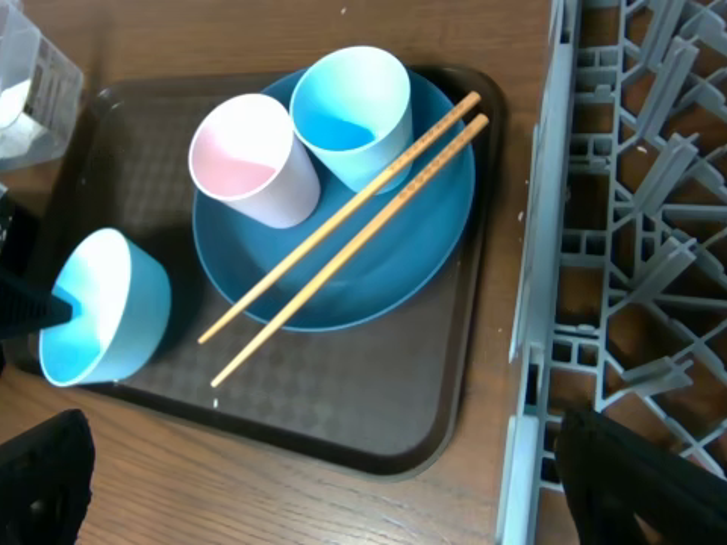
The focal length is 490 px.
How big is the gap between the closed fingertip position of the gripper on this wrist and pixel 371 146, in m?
0.22

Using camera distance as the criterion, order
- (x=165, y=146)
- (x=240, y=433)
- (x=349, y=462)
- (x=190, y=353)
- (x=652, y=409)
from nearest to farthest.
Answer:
(x=652, y=409)
(x=349, y=462)
(x=240, y=433)
(x=190, y=353)
(x=165, y=146)

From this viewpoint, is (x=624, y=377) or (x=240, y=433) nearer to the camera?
(x=624, y=377)

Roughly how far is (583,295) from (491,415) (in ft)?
0.30

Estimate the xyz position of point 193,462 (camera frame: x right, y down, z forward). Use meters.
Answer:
(-0.127, 0.141, 0.353)

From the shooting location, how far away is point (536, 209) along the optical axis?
0.25 meters

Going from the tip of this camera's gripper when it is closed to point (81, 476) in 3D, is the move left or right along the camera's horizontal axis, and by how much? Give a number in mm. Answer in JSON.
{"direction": "left", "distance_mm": 43}

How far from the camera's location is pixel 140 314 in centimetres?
34.0

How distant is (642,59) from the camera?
33.2cm

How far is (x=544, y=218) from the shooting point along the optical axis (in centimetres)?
23.6

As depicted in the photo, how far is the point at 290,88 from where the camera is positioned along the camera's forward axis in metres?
0.37

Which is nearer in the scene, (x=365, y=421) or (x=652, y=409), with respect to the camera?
(x=652, y=409)

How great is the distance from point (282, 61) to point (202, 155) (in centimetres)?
16.3

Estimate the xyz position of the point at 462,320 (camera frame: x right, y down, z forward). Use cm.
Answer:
(6.4, 3.1, 33.1)

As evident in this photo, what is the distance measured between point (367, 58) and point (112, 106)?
315mm

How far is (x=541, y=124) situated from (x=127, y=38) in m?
0.46

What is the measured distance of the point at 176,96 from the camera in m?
0.46

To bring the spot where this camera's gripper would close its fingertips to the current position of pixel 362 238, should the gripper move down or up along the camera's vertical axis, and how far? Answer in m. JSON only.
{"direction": "up", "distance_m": 0.055}

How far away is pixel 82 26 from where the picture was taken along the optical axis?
544 millimetres

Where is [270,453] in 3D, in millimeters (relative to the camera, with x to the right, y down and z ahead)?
(-66, 127, 340)

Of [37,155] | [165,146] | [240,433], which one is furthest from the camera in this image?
[37,155]

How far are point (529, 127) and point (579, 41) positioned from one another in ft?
0.24

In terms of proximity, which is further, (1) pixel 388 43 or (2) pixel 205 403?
(1) pixel 388 43

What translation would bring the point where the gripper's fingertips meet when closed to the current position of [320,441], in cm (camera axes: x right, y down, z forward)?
(-2.0, 8.0, 23.7)

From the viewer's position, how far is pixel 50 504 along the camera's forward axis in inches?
3.08

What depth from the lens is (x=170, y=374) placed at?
376 millimetres

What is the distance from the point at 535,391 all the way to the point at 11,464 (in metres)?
0.21
